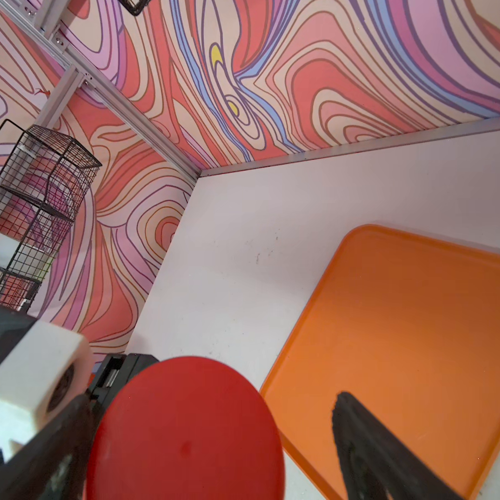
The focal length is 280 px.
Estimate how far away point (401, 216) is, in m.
0.40
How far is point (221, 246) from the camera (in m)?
0.64
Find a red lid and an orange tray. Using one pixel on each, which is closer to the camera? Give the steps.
Red lid: pixel (188, 434), depth ~ 7.9 cm
Orange tray: pixel (430, 321), depth ~ 32.6 cm
Depths: 7.9 < 32.6
Answer: red lid
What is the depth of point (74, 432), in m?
0.08
